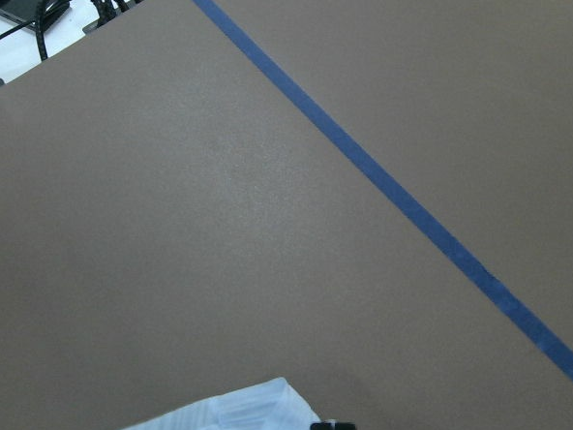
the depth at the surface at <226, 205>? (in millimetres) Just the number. 239
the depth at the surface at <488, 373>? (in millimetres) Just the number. 197
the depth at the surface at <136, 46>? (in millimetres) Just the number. 288
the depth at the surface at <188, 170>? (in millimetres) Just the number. 249
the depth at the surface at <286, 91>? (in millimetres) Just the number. 266
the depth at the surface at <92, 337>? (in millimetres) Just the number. 217
